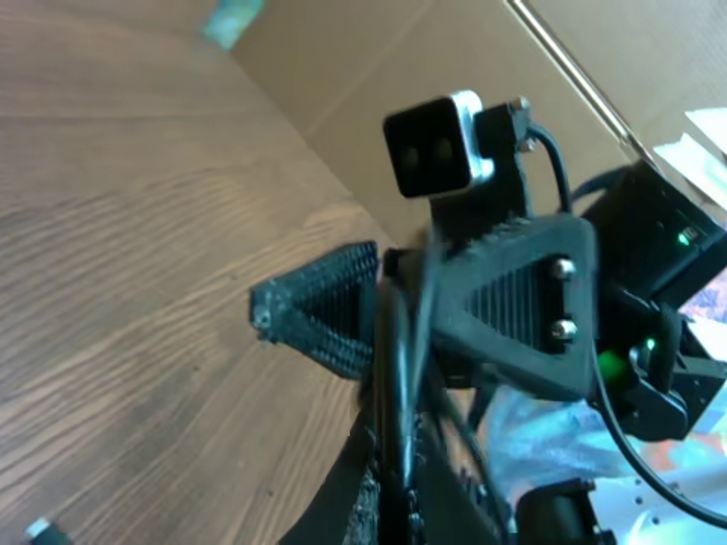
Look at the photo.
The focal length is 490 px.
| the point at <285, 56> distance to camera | 0.90m |
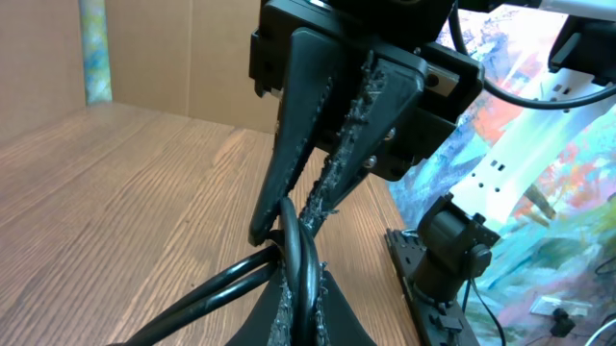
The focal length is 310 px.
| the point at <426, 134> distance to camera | 0.15m |
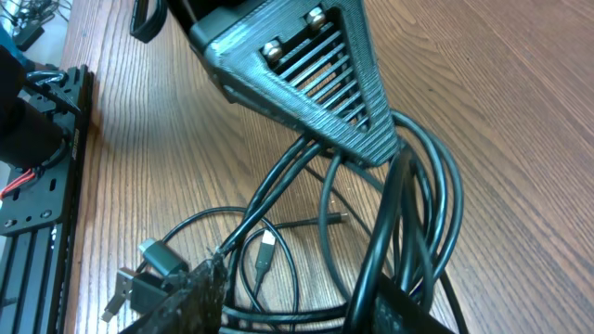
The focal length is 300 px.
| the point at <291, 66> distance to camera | 0.11m |
